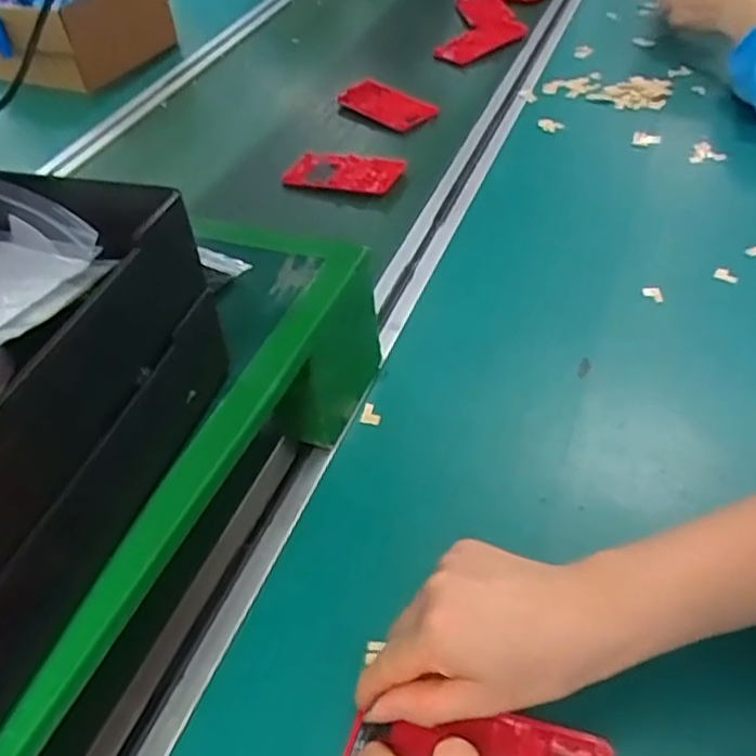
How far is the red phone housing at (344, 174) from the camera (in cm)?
76.1
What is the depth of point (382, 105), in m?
0.86
